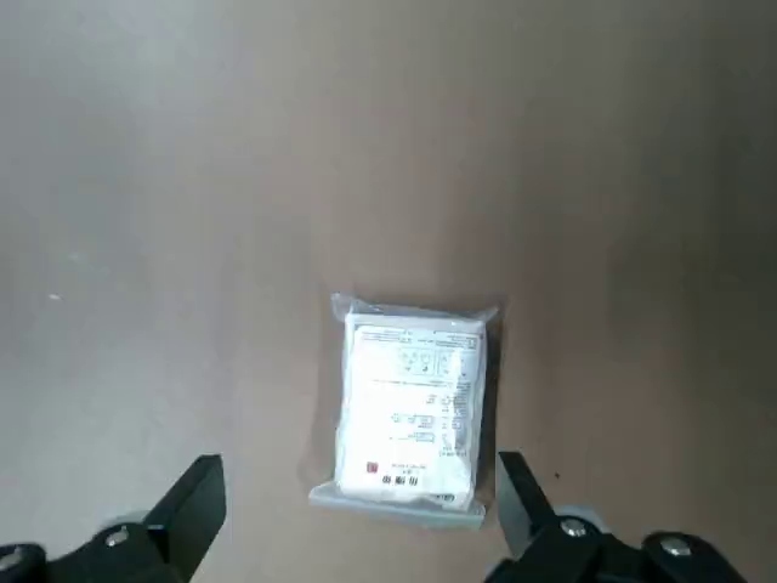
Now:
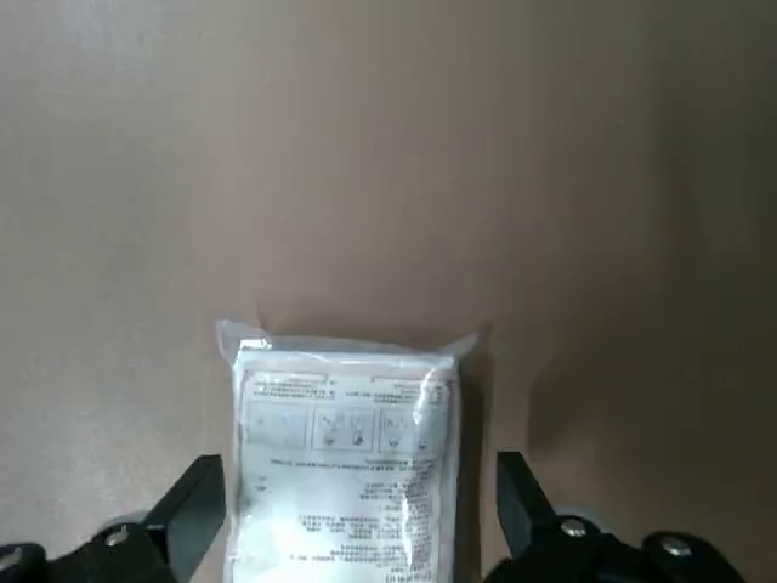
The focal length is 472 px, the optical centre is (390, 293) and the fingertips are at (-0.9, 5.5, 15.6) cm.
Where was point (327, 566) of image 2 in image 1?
[405, 444]
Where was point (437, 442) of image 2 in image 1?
[472, 372]
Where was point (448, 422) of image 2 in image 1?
[479, 359]
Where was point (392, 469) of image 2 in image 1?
[445, 386]
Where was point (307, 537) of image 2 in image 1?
[394, 426]
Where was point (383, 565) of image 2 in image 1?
[437, 444]
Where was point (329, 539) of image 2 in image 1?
[406, 428]
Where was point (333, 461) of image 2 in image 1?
[409, 380]
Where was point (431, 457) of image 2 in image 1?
[468, 381]
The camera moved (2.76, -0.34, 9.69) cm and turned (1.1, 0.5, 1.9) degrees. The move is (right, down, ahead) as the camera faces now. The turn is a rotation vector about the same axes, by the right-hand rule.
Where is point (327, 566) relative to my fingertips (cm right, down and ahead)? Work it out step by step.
In image 1: (405, 444)
Lens distortion: small
With the camera's turn undone = (405, 444) rotated by (-1.1, -0.5, -1.9) degrees = (406, 453)
Parallax in y = 453 - 566 = -113 px
Pixels from centre = 453 - 293 = 160 px
Depth = (focal length * move down - pixels from centre * move ahead) / parallax = (472 * (-0.34) - 160 * 9.69) / (-113) = (-160.48 - 1550.4) / (-113) = -1710.88 / (-113) = 15.1 cm
Right of the camera = (x - centre x) * depth / focal length = (327 - 390) * 15.1 / 472 = -2.0 cm
Down from the camera = (y - centre y) * depth / focal length = (566 - 293) * 15.1 / 472 = 8.7 cm
Offset = (right, down, depth) - fingertips = (-2.0, 8.7, 15.1) - (-0.9, 5.5, 15.6) = (-1.1, 3.2, -0.5) cm
If I closed now, would that point be between the fingertips? no
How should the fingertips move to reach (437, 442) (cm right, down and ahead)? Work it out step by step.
In image 1: (472, 372)
Lens distortion: small
With the camera's turn undone = (472, 372) rotated by (-1.1, -0.5, -1.9) degrees = (471, 379)
Parallax in y = 379 - 442 = -63 px
Pixels from centre = 379 - 293 = 86 px
Depth = (focal length * move down - pixels from centre * move ahead) / parallax = (472 * (-0.34) - 86 * 9.69) / (-63) = (-160.48 - 833.34) / (-63) = -993.82 / (-63) = 15.8 cm
Right of the camera = (x - centre x) * depth / focal length = (437 - 390) * 15.8 / 472 = 1.6 cm
Down from the camera = (y - centre y) * depth / focal length = (442 - 293) * 15.8 / 472 = 5.0 cm
Offset = (right, down, depth) - fingertips = (1.6, 5.0, 15.8) - (-0.9, 5.5, 15.6) = (2.5, -0.5, 0.2) cm
If I closed now, would that point be between the fingertips? maybe
